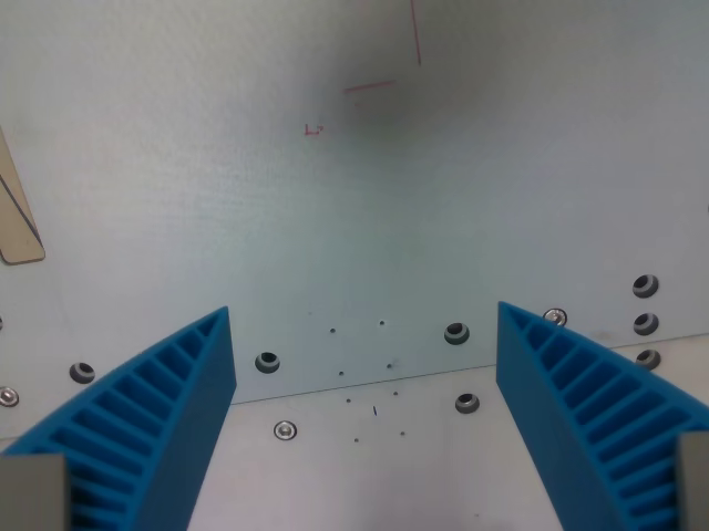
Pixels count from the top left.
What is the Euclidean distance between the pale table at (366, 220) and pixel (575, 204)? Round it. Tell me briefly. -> Around 11 centimetres.
